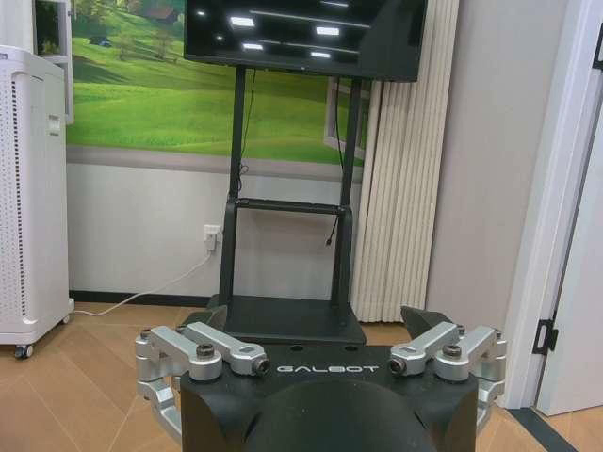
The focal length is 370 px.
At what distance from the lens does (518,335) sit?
123.6 centimetres

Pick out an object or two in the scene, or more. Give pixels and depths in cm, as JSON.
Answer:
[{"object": "appliance", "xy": [34, 199], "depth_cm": 126.8}, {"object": "TV stand", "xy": [287, 318], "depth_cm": 166.2}]

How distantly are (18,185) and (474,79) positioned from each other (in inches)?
70.22

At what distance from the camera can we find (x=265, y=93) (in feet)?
5.70

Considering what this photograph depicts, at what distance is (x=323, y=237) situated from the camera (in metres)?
1.91

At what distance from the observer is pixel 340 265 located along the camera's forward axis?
5.360 feet

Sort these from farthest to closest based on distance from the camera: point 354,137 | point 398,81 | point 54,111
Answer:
point 354,137
point 398,81
point 54,111

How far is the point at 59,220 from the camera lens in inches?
57.28

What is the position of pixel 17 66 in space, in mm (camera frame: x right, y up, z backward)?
(-883, 516, -1152)

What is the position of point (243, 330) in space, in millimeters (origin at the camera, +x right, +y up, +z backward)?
(-221, -417, -1513)

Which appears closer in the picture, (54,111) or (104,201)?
(54,111)

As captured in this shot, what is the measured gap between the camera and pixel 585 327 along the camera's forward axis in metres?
1.24

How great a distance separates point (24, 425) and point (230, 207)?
3.214 feet

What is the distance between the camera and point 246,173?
1805 millimetres

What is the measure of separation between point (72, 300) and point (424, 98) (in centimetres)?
182.0

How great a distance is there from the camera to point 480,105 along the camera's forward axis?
1.50m

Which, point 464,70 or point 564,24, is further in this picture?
point 464,70

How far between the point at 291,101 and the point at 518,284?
1.23m
